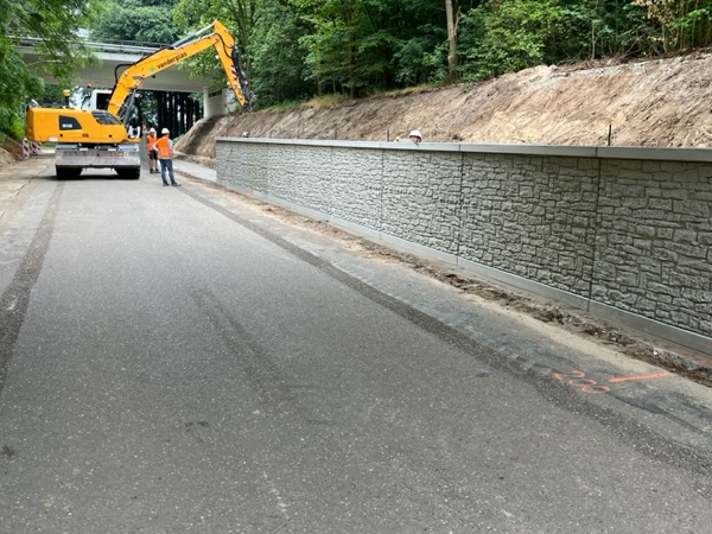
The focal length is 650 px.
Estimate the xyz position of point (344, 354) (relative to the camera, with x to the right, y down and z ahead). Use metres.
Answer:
(-0.10, 0.77, 5.82)

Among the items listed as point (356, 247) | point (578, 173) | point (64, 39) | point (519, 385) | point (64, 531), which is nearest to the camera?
point (64, 531)

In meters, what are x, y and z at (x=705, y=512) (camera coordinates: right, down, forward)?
(1.84, 1.29, 3.48)

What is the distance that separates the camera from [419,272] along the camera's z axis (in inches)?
378

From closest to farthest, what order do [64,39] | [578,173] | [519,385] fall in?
[519,385] → [578,173] → [64,39]

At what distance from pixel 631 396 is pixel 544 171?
358 cm

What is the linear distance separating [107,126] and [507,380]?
21039 millimetres

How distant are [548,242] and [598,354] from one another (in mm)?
2125

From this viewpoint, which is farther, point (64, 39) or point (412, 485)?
point (64, 39)

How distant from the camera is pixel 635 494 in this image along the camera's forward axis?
363 centimetres

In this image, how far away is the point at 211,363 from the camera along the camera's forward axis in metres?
5.50

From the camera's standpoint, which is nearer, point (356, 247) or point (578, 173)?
point (578, 173)

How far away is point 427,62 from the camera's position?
788 inches

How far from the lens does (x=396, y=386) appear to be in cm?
510

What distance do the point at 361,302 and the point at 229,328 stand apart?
5.89 feet

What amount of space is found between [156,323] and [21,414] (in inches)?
86.9

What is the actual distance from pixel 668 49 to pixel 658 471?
12.0 meters

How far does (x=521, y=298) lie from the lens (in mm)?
8000

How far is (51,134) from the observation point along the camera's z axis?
22143 millimetres

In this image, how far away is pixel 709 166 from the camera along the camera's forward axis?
5.79 m

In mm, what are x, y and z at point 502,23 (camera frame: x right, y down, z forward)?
(3861, -6426, 17178)

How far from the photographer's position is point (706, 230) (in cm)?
586

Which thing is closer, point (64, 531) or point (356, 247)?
point (64, 531)
